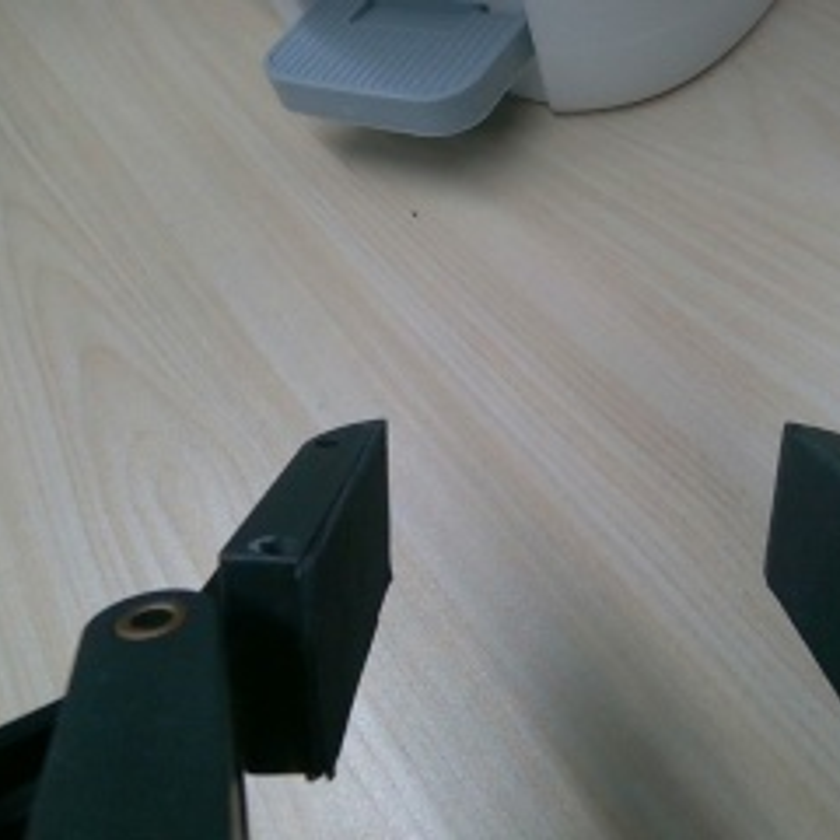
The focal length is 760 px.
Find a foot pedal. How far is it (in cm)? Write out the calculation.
Pixel: (397, 64)
Endpoints: (267, 68), (523, 68)
Apparent size = 523 - 267 = 256 px
True size: about 6.8 cm
Distance from the camera = focal length * true size / apparent size = 760 * 6.8 / 256 = 20.2 cm
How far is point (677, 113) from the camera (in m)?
0.204
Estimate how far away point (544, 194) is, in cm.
19.9
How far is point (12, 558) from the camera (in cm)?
17.5
